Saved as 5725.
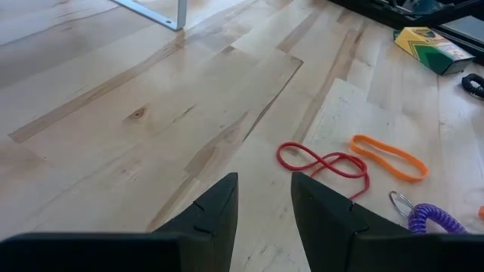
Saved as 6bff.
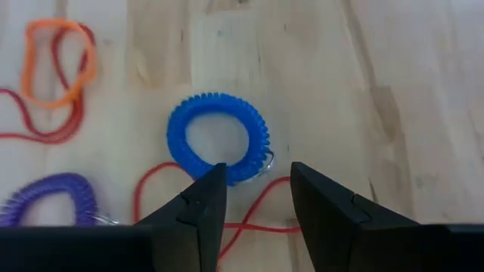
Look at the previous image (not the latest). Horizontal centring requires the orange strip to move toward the left.
